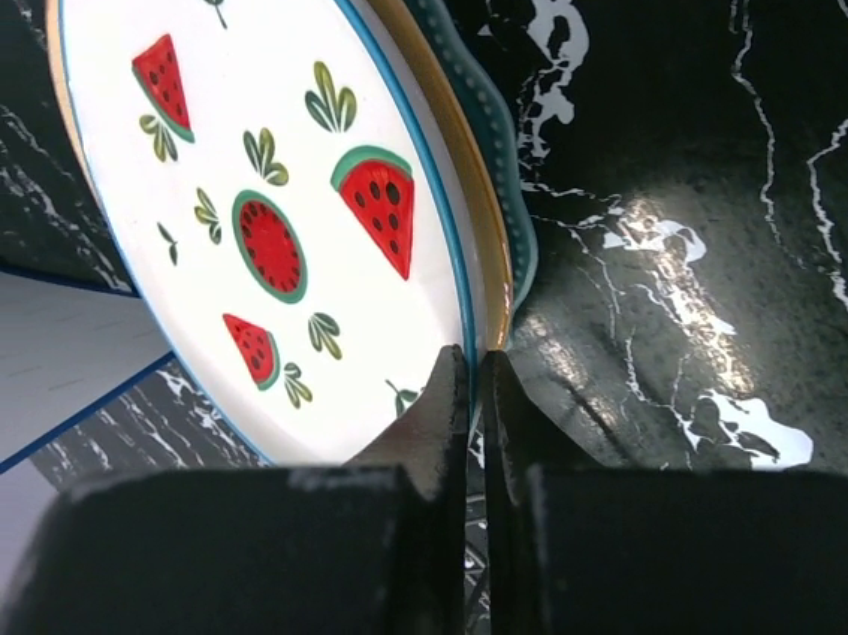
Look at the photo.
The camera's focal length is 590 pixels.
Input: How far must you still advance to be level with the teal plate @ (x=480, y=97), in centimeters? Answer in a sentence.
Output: The along-axis distance from the fingertips to the teal plate @ (x=480, y=97) works out to 4.2 cm.
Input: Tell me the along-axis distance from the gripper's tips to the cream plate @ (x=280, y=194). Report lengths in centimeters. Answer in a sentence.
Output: The forward offset of the cream plate @ (x=280, y=194) from the gripper's fingertips along the tool axis is 5.6 cm.
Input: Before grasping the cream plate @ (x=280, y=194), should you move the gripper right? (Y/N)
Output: N
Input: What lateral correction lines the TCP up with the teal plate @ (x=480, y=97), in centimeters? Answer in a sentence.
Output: Measured sideways from the fingers, the position of the teal plate @ (x=480, y=97) is 0.1 cm to the right.
